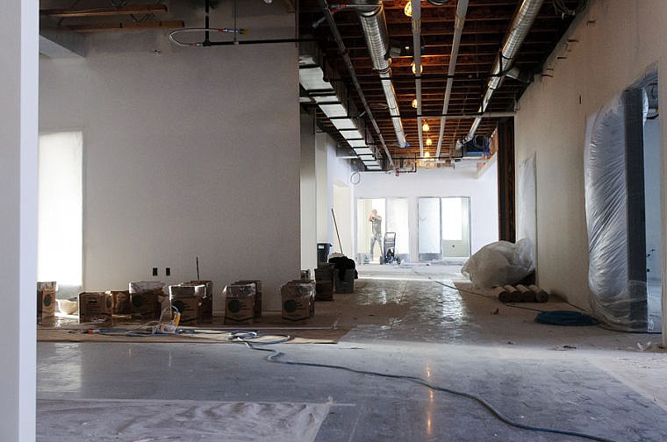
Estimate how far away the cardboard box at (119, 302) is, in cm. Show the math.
Endpoints: (118, 290), (118, 315)
True span ≈ 29.2 cm
Span in pixels = 315 − 290 = 25 px
Focal length ≈ 590 px
Distance = focal length × true span ÷ span in pixels = 590 × 29.2 ÷ 25 = 689.1 cm
